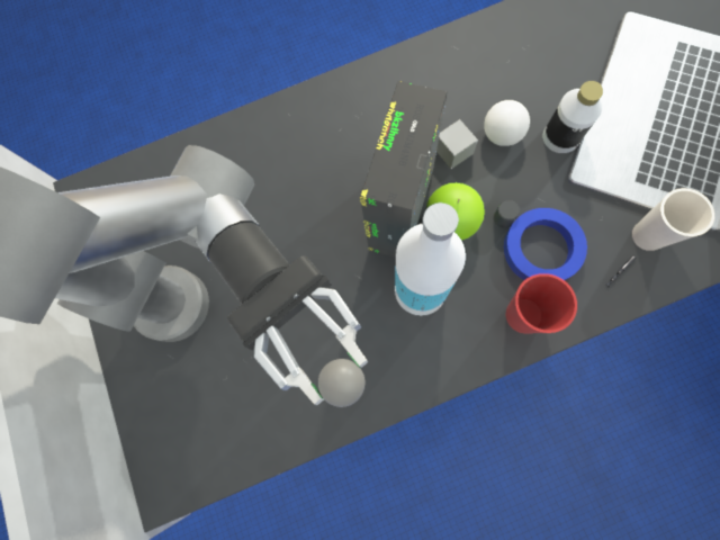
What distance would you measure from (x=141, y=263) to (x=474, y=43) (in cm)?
63.9

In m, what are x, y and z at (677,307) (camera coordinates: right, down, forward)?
(1.065, 0.126, 1.586)

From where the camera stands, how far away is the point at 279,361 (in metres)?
0.692

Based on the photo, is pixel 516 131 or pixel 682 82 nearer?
pixel 516 131

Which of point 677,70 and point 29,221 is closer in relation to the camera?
point 29,221

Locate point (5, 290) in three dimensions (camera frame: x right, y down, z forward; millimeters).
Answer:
(-239, 14, 318)

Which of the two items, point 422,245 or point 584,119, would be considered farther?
point 584,119

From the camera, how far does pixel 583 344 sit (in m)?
1.576

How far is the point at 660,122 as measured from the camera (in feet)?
2.402

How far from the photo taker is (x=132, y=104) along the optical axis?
6.310ft

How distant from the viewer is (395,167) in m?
0.532

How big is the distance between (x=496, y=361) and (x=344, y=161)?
15.24 inches

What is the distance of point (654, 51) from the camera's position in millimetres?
764

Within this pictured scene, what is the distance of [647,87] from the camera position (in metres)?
0.749

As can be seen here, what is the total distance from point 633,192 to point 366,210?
0.430m

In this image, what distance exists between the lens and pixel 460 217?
652 millimetres

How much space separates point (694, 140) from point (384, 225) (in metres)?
0.516
